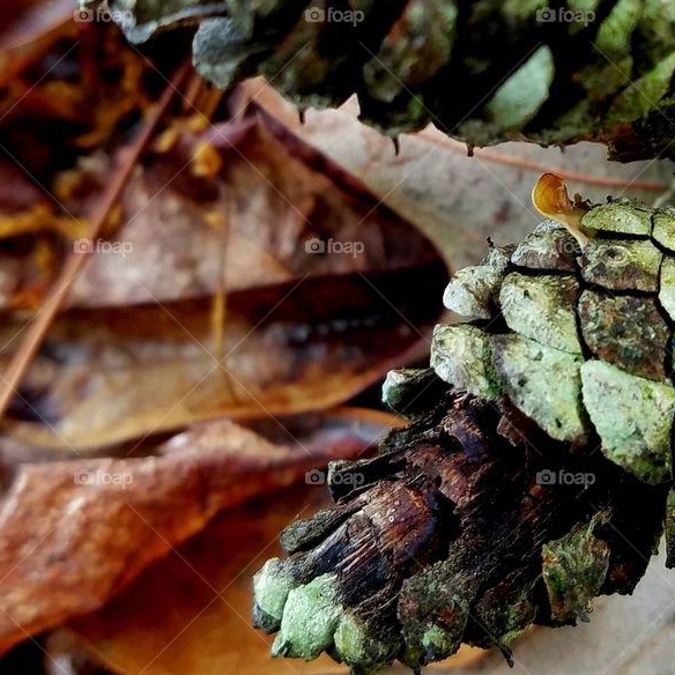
Prompt: If I'm looking through this camera, how far away is the curled dry leaf seen at (459, 175) (cm)?
Response: 13.4cm.

Prompt: Tell me the distance between the camera and the fallen leaf seen at (204, 377). Give it in cm.
Response: 13.8cm.

Prompt: Depth reading at the spot at (105, 572) (cm)?
Response: 12.6cm.

Prompt: please estimate depth for the spot at (257, 117)
Give it in cm.
Response: 13.9cm.

Prompt: How far off is the spot at (65, 170) from whoever took this picture (cm)?
Response: 14.3cm.

Prompt: Work out how far the spot at (294, 220) is from the camera's viewpoint. Give it in cm.
Response: 14.0cm.

